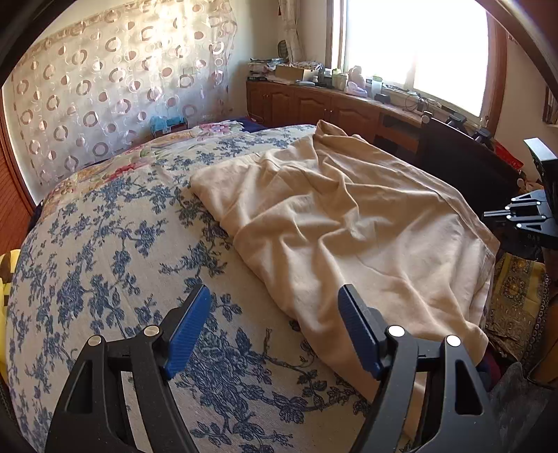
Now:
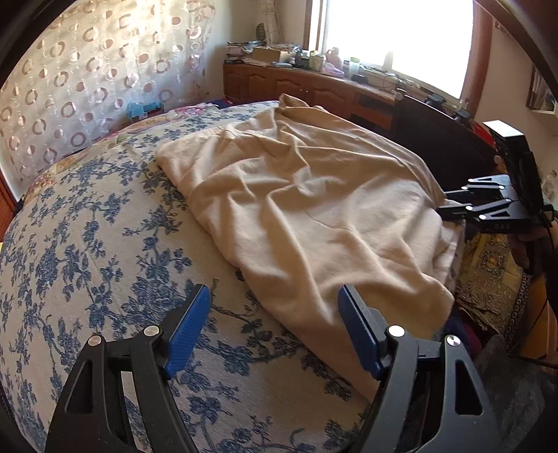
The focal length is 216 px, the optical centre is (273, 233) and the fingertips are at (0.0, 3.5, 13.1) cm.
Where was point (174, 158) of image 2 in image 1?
[214, 189]
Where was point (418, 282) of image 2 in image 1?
[462, 330]
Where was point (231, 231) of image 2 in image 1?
[286, 280]
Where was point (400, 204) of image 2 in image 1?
[444, 246]
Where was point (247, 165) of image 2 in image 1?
[297, 203]
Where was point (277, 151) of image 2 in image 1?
[323, 188]
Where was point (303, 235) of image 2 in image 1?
[357, 283]
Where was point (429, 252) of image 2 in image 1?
[469, 295]
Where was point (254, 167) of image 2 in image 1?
[303, 205]
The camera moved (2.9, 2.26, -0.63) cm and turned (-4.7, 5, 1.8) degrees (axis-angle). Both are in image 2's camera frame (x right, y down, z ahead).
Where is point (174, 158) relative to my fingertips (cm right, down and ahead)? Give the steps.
Match in image 1: (214, 189)
Lens distortion: too large to triangulate
Estimated depth ≈ 22.3 cm
Right of the camera ≈ -11.6 cm
Down from the camera ≈ -8.8 cm
From the fingertips = (right, down, depth) - fingertips = (-11.6, -8.8, 22.3) - (0.0, 3.5, 13.1) = (-11.6, -12.3, 9.2) cm
Would the fingertips close on that exact spot? no
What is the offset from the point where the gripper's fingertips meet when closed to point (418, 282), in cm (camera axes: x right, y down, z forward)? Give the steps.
Match in image 1: (462, 330)
Lens distortion: too large to triangulate
Estimated depth ≈ 11.9 cm
Right of the camera ≈ 9.8 cm
Down from the camera ≈ 3.3 cm
From the fingertips = (right, down, depth) - fingertips = (9.8, 3.3, 11.9) - (0.0, 3.5, 13.1) = (9.8, -0.2, -1.2) cm
Would the fingertips close on that exact spot? no
